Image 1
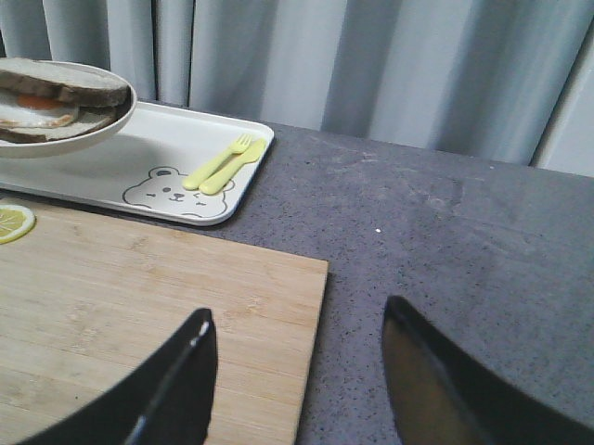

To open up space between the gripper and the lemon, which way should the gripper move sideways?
Right.
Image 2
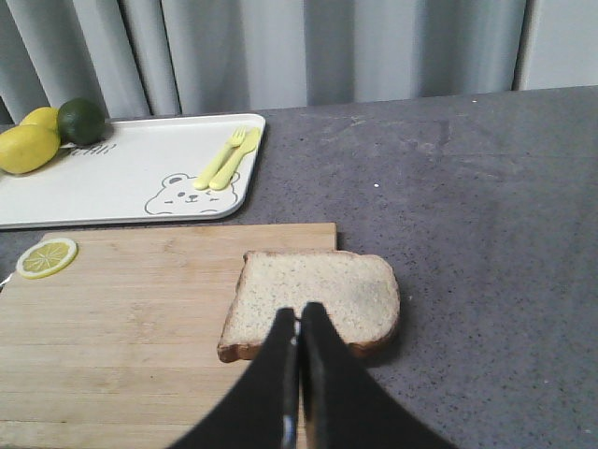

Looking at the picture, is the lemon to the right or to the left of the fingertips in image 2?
Left.
